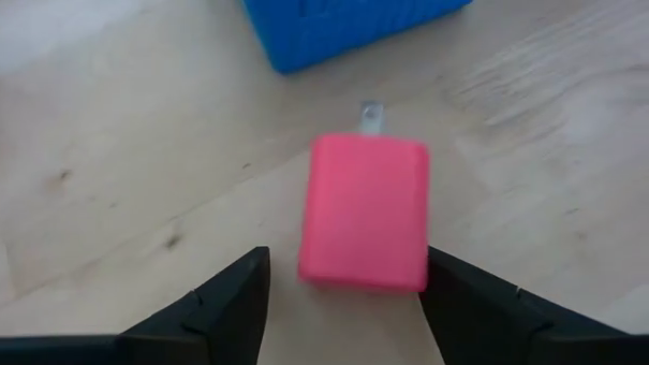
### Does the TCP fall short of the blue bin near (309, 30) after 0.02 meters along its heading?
yep

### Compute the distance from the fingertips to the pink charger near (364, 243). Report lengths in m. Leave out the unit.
0.026

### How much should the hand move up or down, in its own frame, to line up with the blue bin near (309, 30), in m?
up 0.068

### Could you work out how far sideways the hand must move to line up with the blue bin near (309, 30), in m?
left 0.010

